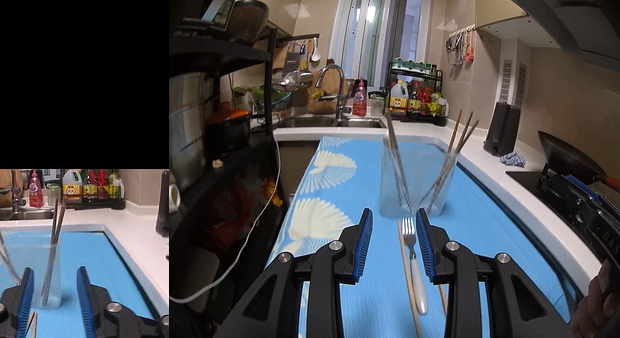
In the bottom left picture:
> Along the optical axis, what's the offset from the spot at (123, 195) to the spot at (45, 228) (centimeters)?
Approximately -35.0 centimeters.
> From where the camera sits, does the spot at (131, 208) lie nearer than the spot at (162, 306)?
No.
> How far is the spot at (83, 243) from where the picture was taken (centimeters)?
Approximately 73.7 centimeters.
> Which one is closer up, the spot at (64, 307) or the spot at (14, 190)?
The spot at (64, 307).
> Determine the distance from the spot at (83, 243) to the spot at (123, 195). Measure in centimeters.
Approximately 61.3 centimeters.
